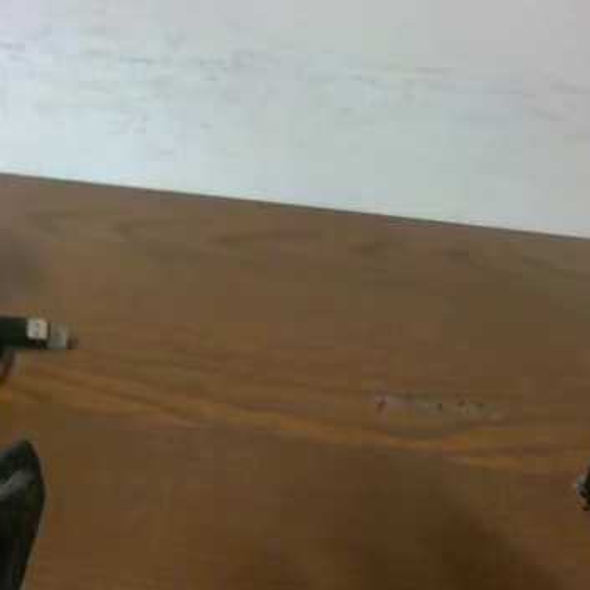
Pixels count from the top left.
> Could you tell me how far to the left or right the small plug seen at 36,330 is from the fingers? Tell me briefly.
For the small plug seen at 36,330: 7.2 inches to the left.
> Determine if the end effector, advanced 20 inches along its pointing direction, would still be short of the small plug seen at 36,330.
Nope
